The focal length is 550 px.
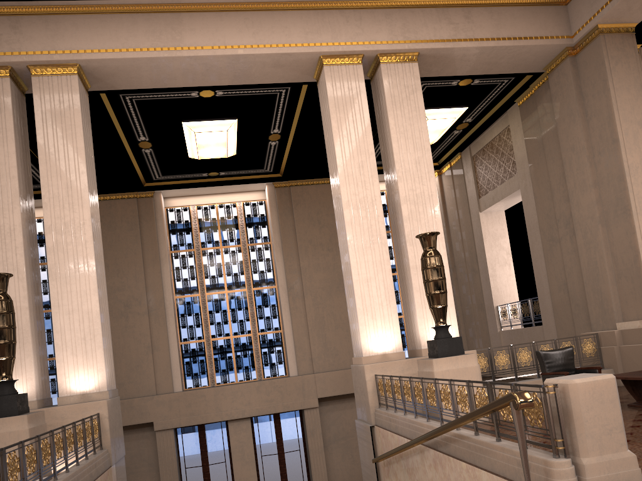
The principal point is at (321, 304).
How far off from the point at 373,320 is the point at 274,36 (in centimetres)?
510

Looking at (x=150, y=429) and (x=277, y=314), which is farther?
(x=277, y=314)

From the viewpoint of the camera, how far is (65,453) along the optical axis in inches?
250

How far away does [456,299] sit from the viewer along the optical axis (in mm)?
16710

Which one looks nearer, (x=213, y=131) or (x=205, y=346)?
(x=213, y=131)

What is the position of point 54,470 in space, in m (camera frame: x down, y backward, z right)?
(1.78, -5.91, -2.85)

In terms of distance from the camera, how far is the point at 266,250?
1656 cm

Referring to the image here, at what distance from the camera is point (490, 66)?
35.3 feet

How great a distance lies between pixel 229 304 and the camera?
16.2 metres

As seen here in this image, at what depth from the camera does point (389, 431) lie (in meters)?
7.96

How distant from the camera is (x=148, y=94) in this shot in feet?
34.4

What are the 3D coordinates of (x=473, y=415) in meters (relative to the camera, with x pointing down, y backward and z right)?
(0.92, -4.55, 1.26)

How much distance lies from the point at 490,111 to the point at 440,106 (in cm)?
151

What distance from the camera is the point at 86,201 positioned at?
8717mm

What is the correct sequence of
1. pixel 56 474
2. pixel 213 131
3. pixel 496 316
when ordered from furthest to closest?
pixel 496 316 → pixel 213 131 → pixel 56 474

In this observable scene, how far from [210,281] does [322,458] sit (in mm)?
5997

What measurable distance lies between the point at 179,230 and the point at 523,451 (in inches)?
546

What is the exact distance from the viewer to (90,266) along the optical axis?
8.62 metres

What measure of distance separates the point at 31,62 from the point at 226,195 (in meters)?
8.01

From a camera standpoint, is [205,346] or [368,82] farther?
[205,346]

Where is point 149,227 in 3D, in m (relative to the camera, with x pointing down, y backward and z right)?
(-2.15, -15.47, -4.80)

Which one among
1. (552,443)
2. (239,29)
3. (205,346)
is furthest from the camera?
(205,346)

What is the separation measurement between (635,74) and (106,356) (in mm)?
10262
